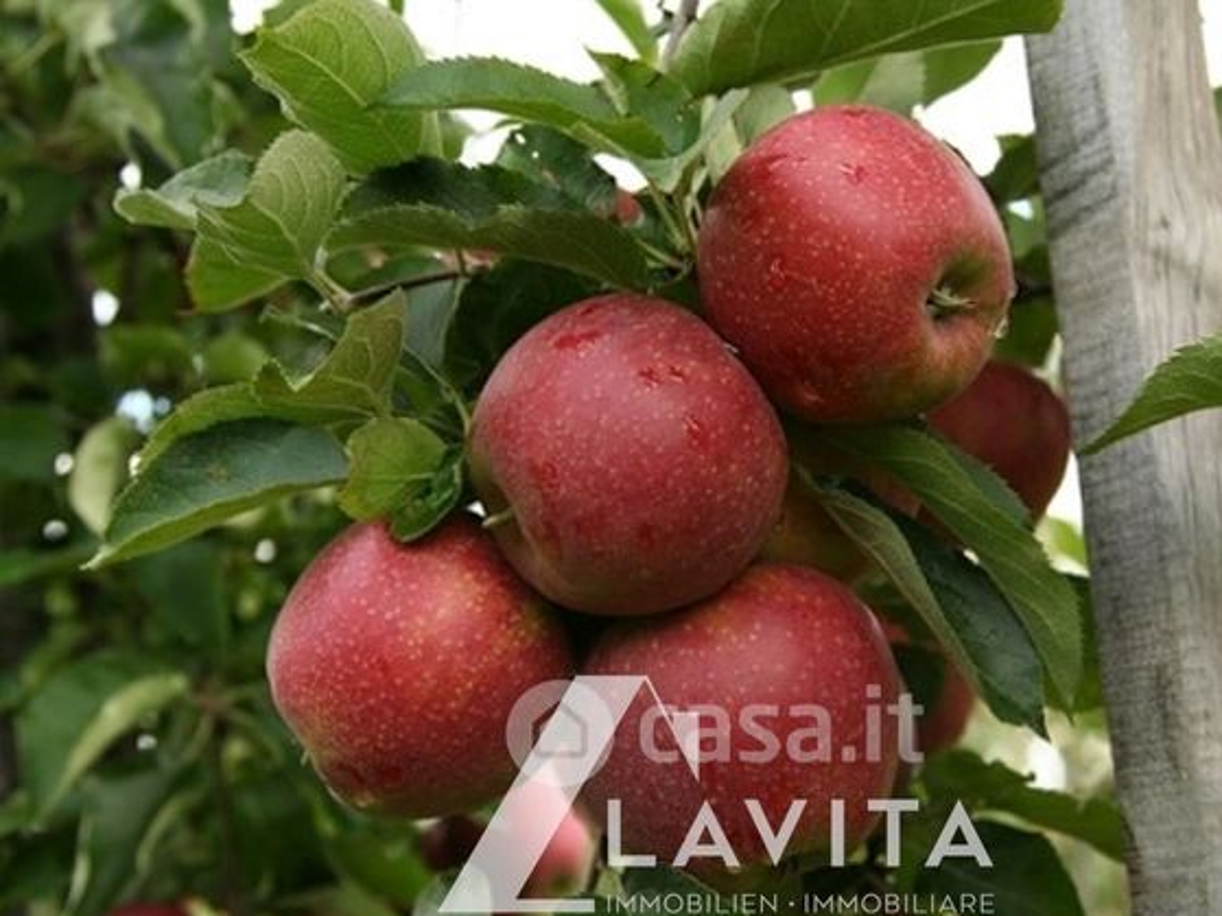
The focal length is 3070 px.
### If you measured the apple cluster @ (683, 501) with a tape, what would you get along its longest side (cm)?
21.1 cm

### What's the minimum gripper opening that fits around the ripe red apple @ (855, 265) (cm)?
7.7 cm

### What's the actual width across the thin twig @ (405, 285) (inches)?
0.1 in

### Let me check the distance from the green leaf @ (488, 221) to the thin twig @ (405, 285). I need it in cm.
7.2 cm

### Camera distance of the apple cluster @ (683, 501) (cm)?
71.9 cm

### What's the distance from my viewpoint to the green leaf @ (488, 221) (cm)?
72.6 cm

